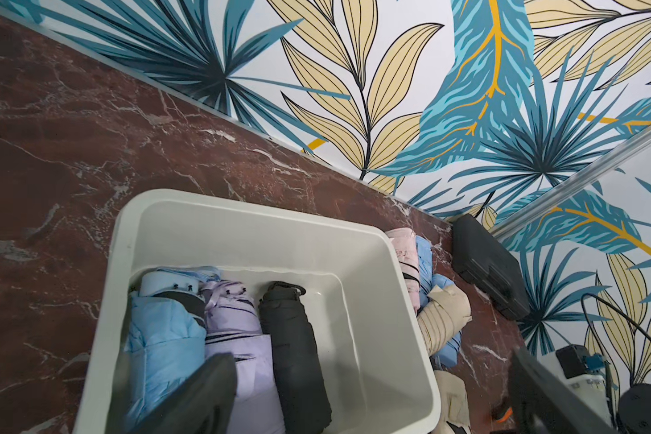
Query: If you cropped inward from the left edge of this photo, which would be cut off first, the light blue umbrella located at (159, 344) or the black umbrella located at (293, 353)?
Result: the light blue umbrella
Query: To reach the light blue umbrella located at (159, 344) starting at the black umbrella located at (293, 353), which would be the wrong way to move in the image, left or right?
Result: right
